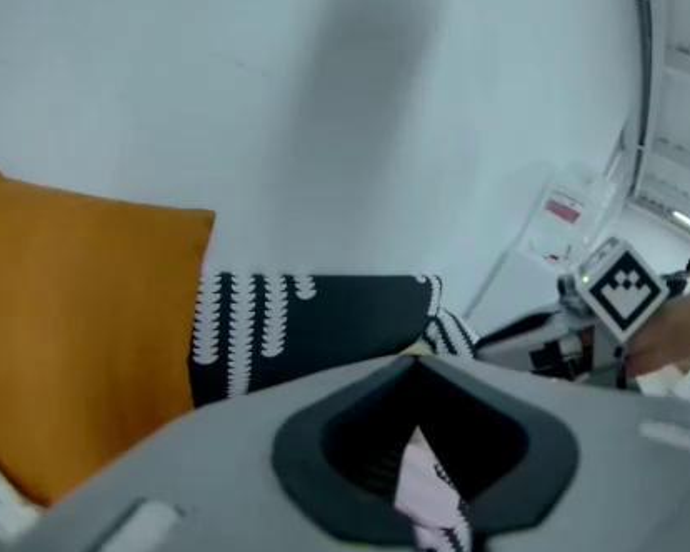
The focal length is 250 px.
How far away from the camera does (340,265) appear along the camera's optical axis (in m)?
0.695

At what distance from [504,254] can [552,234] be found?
27.7 cm

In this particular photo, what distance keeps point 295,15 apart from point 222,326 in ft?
2.023

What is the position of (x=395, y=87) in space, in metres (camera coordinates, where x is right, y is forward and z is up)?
(0.095, 0.445, 0.409)

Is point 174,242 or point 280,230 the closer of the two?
point 174,242

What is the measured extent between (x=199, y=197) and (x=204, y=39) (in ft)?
0.870

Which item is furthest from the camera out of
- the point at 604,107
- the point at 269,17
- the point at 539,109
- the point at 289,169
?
the point at 604,107

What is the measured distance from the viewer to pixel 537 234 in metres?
1.046

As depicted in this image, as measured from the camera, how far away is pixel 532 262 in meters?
1.039

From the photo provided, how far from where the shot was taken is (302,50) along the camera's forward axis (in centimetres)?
34.3

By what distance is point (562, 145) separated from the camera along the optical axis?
0.843 metres

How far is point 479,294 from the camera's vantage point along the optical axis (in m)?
1.248

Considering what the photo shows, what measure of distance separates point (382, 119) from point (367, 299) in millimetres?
504

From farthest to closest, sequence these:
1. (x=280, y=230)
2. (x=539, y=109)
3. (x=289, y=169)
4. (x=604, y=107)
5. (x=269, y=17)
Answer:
1. (x=604, y=107)
2. (x=539, y=109)
3. (x=280, y=230)
4. (x=289, y=169)
5. (x=269, y=17)

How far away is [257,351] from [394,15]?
0.805 metres

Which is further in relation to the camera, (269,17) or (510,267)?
(510,267)

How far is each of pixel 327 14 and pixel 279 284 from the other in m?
0.569

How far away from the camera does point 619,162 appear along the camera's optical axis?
1989 millimetres

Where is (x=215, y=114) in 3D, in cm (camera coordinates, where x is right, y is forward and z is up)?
(-22.9, 36.0, 25.8)

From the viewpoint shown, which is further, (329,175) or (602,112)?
(602,112)

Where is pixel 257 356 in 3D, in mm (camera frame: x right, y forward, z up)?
(-217, 624, -198)

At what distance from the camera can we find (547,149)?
80.0 cm

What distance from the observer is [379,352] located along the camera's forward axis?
85.9cm
